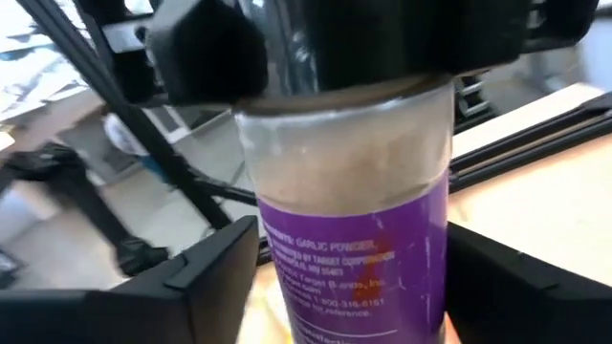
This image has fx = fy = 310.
tool tip to the jar at (354, 229) (m): 0.054
